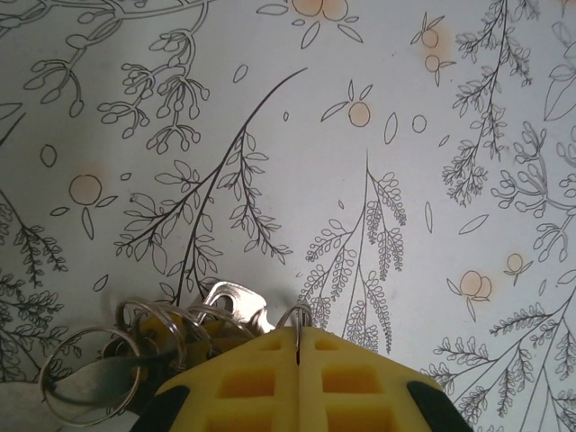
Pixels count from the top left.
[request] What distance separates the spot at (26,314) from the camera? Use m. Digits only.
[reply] 0.099
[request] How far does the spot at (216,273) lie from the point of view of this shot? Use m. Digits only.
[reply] 0.110
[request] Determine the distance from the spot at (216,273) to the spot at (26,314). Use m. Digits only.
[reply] 0.054
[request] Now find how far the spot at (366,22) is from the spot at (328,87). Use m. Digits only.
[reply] 0.028
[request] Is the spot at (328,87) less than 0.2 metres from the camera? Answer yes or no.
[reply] Yes.
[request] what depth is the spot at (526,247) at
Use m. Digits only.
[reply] 0.133
